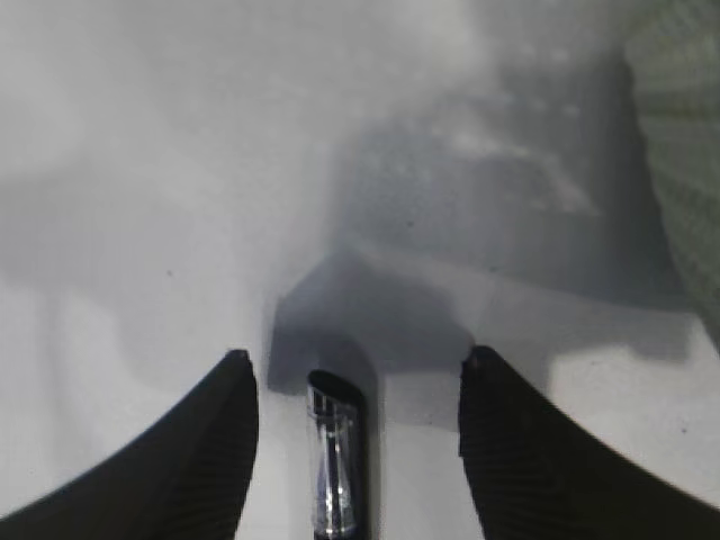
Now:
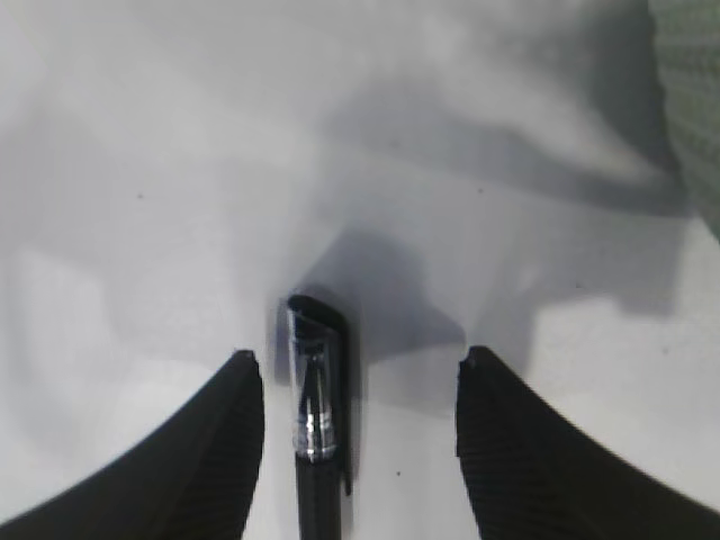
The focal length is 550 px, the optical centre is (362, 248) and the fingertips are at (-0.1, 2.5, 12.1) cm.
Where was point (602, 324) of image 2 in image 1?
[618, 373]
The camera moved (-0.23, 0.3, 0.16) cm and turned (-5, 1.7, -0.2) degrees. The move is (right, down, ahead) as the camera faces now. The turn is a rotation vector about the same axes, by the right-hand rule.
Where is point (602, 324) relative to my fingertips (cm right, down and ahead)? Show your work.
Same point in image 1: (618, 373)
Lens distortion: small
Without the rotation = (618, 373) rotated by (5, -1.7, 0.2) degrees = (594, 323)
Parallax in x = 594 - 602 = -8 px, too small to triangulate
Depth ≈ 11.6 cm
Right of the camera = (x - centre x) · depth / focal length = (602 - 362) · 11.6 / 550 = 5.1 cm
Down from the camera = (y - centre y) · depth / focal length = (324 - 248) · 11.6 / 550 = 1.6 cm
Offset = (right, down, depth) - fingertips = (5.1, 1.6, 11.6) - (-0.1, 2.5, 12.1) = (5.2, -0.9, -0.5) cm
Between the fingers? no
